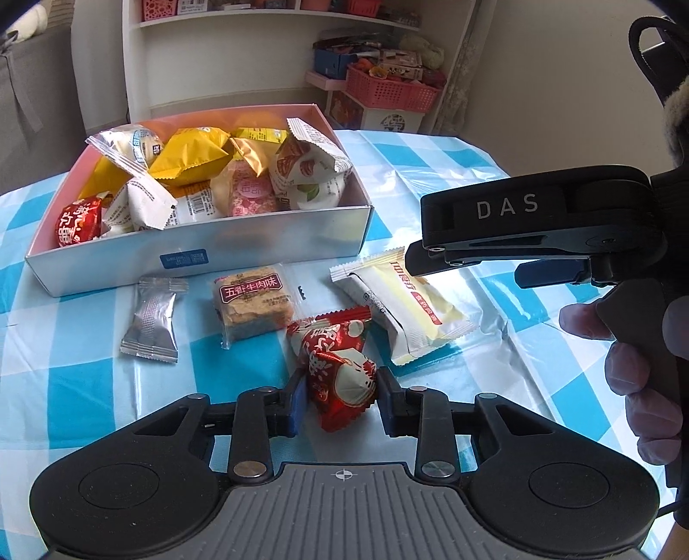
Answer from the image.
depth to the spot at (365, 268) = 21.3 cm.
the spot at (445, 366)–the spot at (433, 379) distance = 1.3 cm.
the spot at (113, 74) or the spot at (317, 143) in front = The spot at (317, 143).
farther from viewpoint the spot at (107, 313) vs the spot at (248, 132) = The spot at (248, 132).
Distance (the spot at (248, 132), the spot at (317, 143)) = 11.5 cm.
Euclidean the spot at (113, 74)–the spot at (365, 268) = 114.1 cm.
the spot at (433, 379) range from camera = 18.5 cm.
